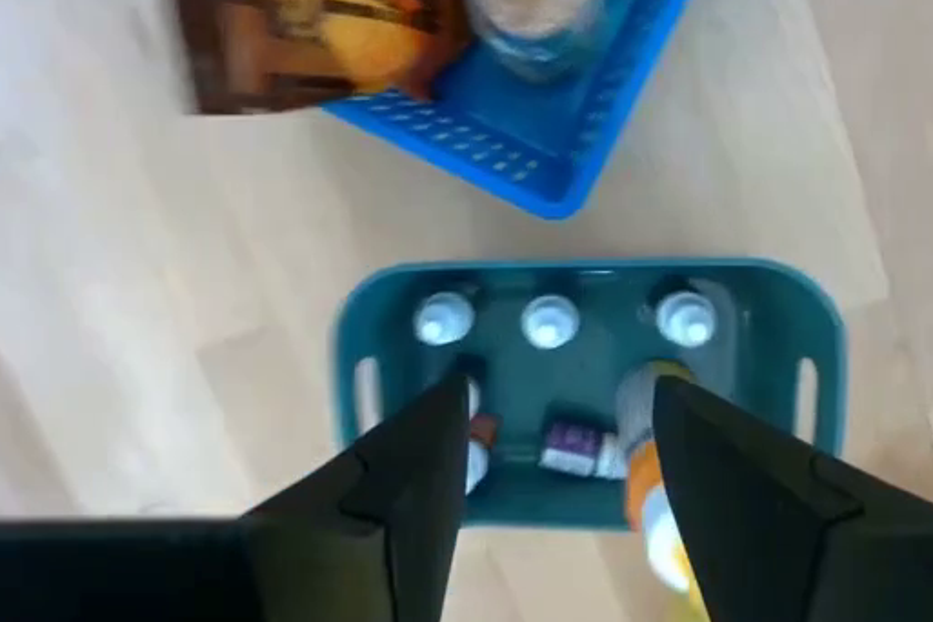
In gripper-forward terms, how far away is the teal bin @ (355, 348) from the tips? 3 in.
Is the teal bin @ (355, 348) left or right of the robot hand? Left.
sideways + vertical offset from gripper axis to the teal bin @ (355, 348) Left 2 in, then down 1 in.
